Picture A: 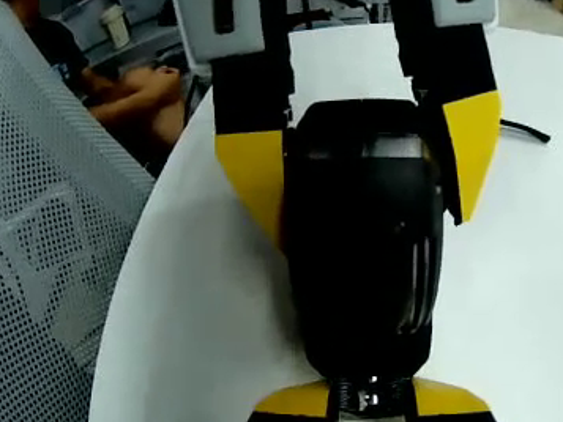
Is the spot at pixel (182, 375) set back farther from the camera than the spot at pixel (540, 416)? yes
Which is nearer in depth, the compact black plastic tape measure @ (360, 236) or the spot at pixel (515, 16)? the compact black plastic tape measure @ (360, 236)
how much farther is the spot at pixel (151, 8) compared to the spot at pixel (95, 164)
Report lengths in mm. 796 millimetres
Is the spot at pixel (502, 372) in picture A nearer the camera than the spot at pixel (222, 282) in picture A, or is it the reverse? the spot at pixel (502, 372) in picture A
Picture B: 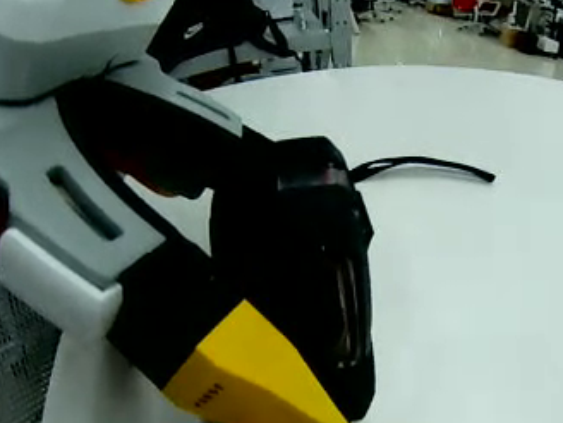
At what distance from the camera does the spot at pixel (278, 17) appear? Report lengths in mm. 1064 millimetres
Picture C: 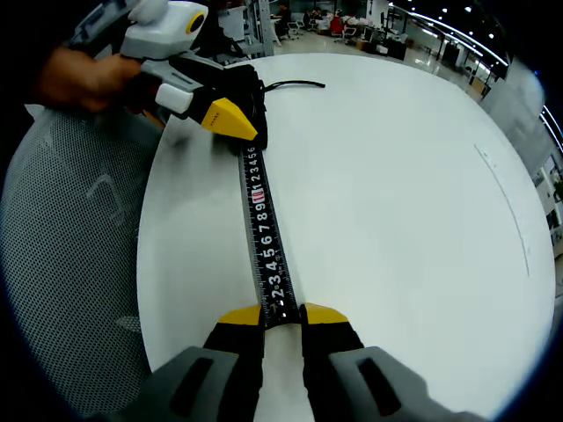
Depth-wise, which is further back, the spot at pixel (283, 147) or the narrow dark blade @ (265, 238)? the spot at pixel (283, 147)
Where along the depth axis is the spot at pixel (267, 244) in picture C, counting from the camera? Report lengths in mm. 133 millimetres
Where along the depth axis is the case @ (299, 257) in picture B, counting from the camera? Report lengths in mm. 95 millimetres
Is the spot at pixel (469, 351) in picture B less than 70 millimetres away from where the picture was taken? no
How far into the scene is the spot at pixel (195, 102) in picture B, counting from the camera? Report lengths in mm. 150 millimetres
